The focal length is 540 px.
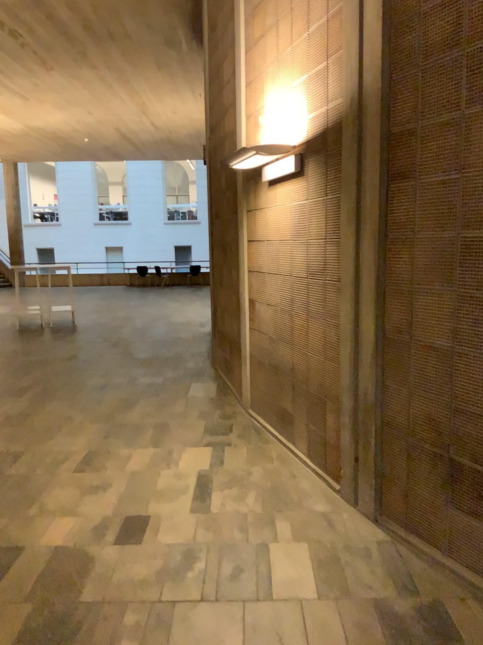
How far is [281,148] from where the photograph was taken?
3.45m

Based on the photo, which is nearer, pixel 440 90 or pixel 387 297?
pixel 440 90

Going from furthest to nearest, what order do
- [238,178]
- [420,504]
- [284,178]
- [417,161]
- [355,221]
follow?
1. [238,178]
2. [284,178]
3. [355,221]
4. [420,504]
5. [417,161]

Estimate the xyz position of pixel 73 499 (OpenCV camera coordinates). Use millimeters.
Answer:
(-1041, 1093, 3287)

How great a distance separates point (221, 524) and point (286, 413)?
1245 mm

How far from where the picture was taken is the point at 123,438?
14.0 feet

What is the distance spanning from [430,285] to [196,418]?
2792 mm

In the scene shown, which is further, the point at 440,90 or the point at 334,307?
the point at 334,307

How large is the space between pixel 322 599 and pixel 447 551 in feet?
2.13

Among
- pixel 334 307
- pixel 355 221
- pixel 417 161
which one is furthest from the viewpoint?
pixel 334 307

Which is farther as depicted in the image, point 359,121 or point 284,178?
point 284,178

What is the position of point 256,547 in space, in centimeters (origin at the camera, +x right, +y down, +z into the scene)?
(7, 116, 275)

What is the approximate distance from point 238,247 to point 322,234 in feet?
5.60

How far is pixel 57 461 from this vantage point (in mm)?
3867

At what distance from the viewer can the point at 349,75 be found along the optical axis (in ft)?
9.50

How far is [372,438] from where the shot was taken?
2.91m

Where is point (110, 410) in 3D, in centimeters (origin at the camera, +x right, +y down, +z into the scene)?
(-122, 83, 495)

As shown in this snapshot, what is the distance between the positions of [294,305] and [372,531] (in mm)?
1573

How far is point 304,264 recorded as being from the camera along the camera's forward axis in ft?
11.6

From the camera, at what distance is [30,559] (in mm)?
2660

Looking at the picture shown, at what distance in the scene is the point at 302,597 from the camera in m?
2.36

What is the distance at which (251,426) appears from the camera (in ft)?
15.0

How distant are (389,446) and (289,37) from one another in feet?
8.72
